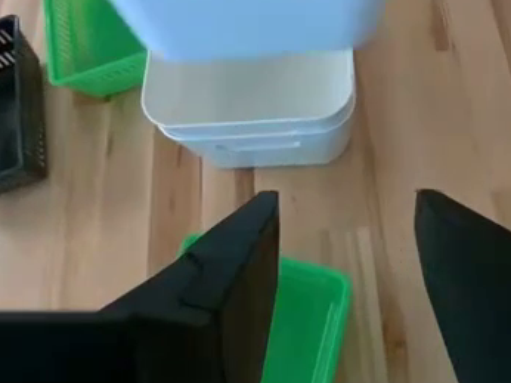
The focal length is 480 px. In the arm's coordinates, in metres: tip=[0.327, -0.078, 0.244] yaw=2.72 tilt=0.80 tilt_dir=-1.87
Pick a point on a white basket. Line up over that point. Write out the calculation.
White basket: at (228, 107)
Going straight down, the gripper lands at: (371, 312)
Offset right in the image: about -0.113 m
Offset up in the image: about 0.165 m
Image right, in the arm's axes = (cos(yaw), sin(yaw)) = (cos(2.72), sin(2.72)) = (-0.912, 0.409)
Image up, in the arm's axes = (-sin(yaw), cos(yaw)) = (-0.409, -0.912)
Move = offset right * image right + offset up * image up = -0.113 * (-0.912, 0.409) + 0.165 * (-0.409, -0.912) = (0.036, -0.197) m
Goal = tip + move = (0.327, -0.078) + (0.036, -0.197) = (0.363, -0.275) m
Length of the move = sqrt(0.036^2 + (-0.197)^2) = 0.200 m
Lined up to begin with (within 0.02 m)? 0.200 >= 0.02, so no
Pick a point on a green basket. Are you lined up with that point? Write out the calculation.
Green basket: at (84, 31)
Going straight down, the gripper lands at: (371, 312)
Offset right in the image: about -0.263 m
Offset up in the image: about 0.258 m
Image right, in the arm's axes = (cos(yaw), sin(yaw)) = (cos(2.72), sin(2.72)) = (-0.912, 0.409)
Image up, in the arm's axes = (-sin(yaw), cos(yaw)) = (-0.409, -0.912)
Move = offset right * image right + offset up * image up = -0.263 * (-0.912, 0.409) + 0.258 * (-0.409, -0.912) = (0.134, -0.343) m
Goal = tip + move = (0.327, -0.078) + (0.134, -0.343) = (0.461, -0.421) m
Length of the move = sqrt(0.134^2 + (-0.343)^2) = 0.368 m
Lined up (within 0.02 m)? 0.368 >= 0.02, so no
